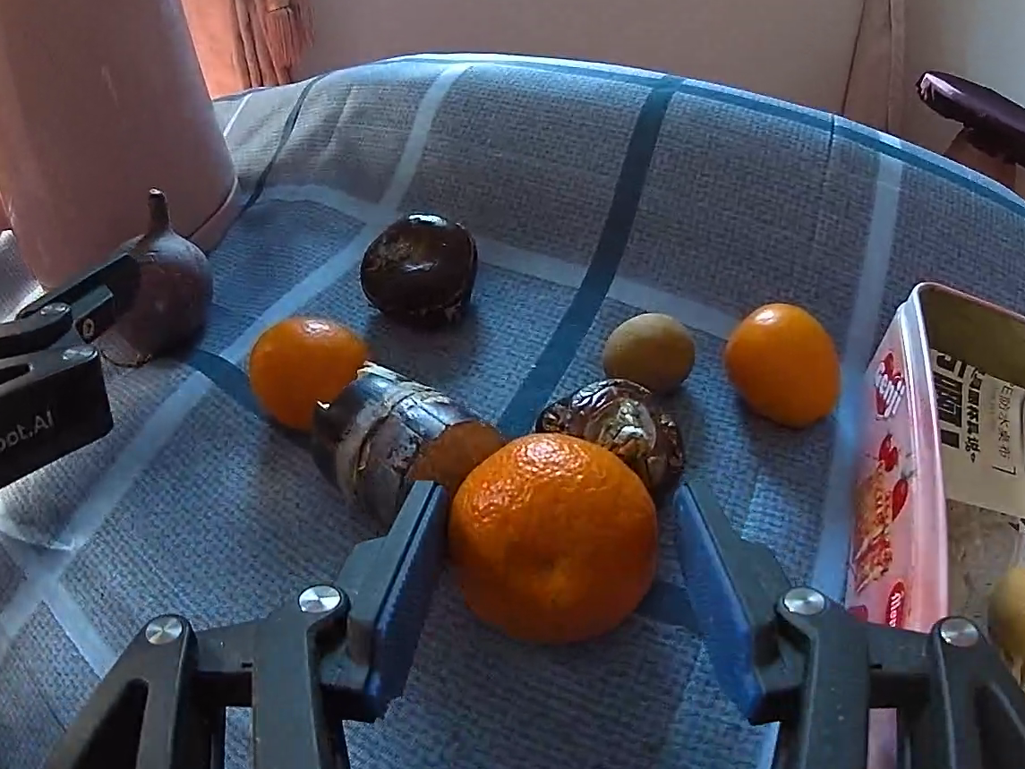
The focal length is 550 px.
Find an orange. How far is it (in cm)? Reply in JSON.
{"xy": [553, 520], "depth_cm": 10.4}
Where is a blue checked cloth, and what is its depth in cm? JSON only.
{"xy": [603, 767], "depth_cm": 9.8}
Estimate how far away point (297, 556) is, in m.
0.133
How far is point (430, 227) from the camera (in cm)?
19.6
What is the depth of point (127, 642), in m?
0.104
